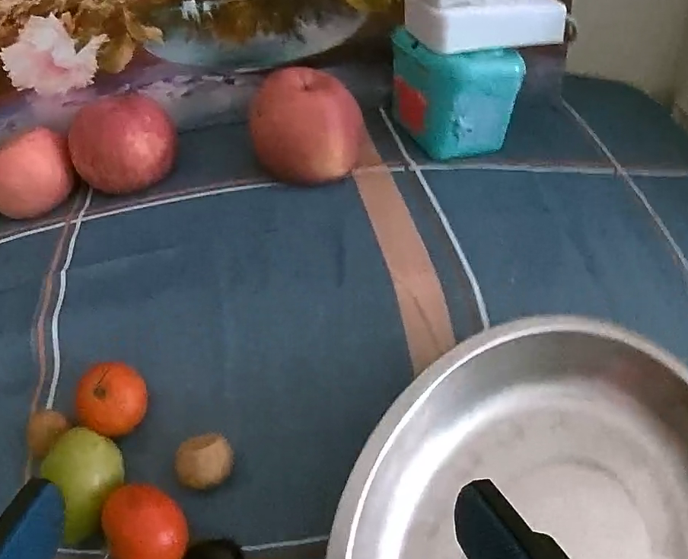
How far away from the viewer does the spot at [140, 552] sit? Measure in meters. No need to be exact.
0.14 meters
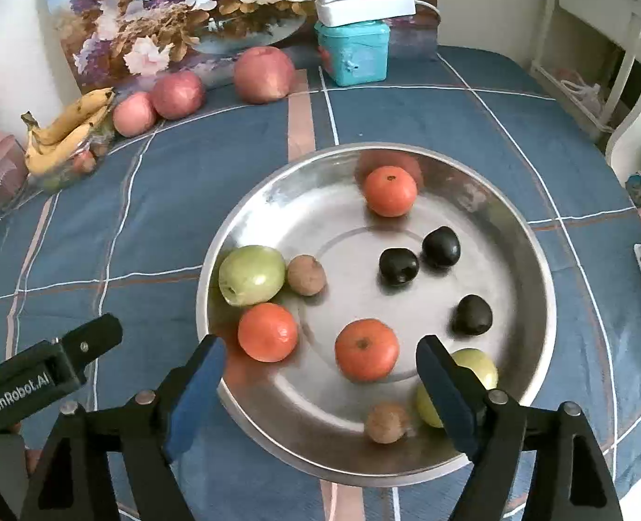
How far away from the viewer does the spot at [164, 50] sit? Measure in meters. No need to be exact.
0.29 meters
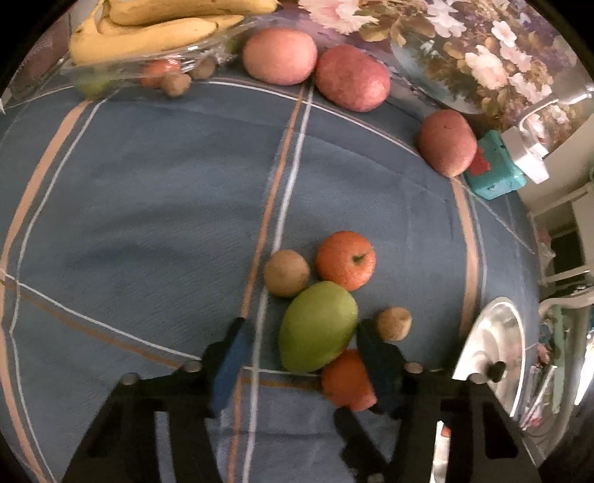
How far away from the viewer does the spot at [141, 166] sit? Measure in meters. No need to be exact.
0.12 meters
